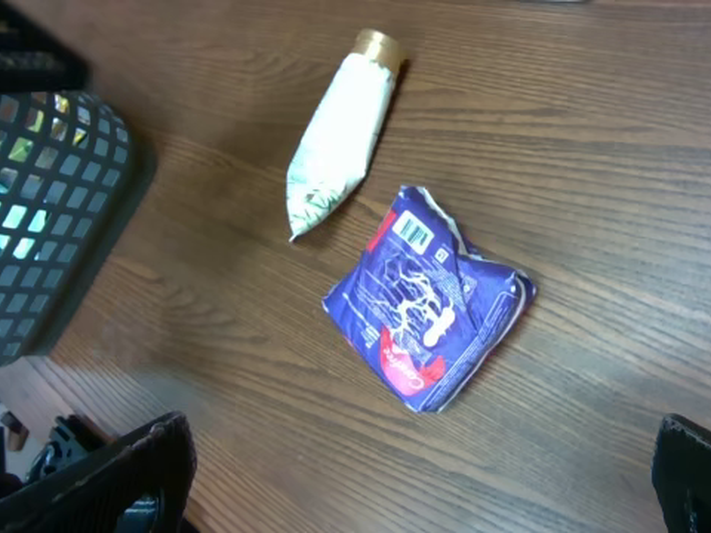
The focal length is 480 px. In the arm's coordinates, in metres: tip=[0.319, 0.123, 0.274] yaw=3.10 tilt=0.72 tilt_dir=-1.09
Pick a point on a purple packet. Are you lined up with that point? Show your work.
Purple packet: pixel (427, 304)
Spot straight below the gripper: (576, 376)
Offset right in the image ~ -0.094 m
Offset up in the image ~ 0.050 m
Image right, in the arm's axes = (cos(yaw), sin(yaw)) = (cos(3.10), sin(3.10)) = (-0.999, 0.042)
Image up, in the arm's axes = (-sin(yaw), cos(yaw)) = (-0.042, -0.999)
Move = offset right * image right + offset up * image up = -0.094 * (-0.999, 0.042) + 0.050 * (-0.042, -0.999) = (0.092, -0.054) m
Target = tip + move = (0.319, 0.123) + (0.092, -0.054) = (0.411, 0.069) m
Length of the move = sqrt(0.092**2 + (-0.054)**2) = 0.107 m
Lined up (within 0.02 m)? 0.107 >= 0.02, so no
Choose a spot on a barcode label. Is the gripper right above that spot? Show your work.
Barcode label: pixel (414, 231)
Spot straight below the gripper: (576, 376)
Offset right in the image ~ -0.105 m
Offset up in the image ~ 0.105 m
Image right, in the arm's axes = (cos(yaw), sin(yaw)) = (cos(3.10), sin(3.10)) = (-0.999, 0.042)
Image up, in the arm's axes = (-sin(yaw), cos(yaw)) = (-0.042, -0.999)
Move = offset right * image right + offset up * image up = -0.105 * (-0.999, 0.042) + 0.105 * (-0.042, -0.999) = (0.100, -0.109) m
Target = tip + move = (0.319, 0.123) + (0.100, -0.109) = (0.419, 0.014) m
Length of the move = sqrt(0.100**2 + (-0.109)**2) = 0.148 m
Lined up (within 0.02 m)? 0.148 >= 0.02, so no
